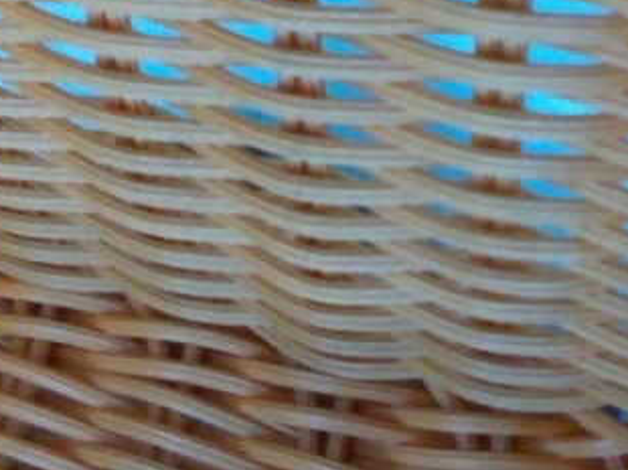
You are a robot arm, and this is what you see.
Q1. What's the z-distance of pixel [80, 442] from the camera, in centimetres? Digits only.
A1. 19.5

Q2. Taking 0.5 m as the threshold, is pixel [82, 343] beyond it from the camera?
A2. No.

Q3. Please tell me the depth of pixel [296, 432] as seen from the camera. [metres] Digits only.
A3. 0.190

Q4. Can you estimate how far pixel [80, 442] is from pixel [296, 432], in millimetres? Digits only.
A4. 35

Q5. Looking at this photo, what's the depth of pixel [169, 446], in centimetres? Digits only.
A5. 19.3

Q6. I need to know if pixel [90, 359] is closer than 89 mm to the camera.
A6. No.

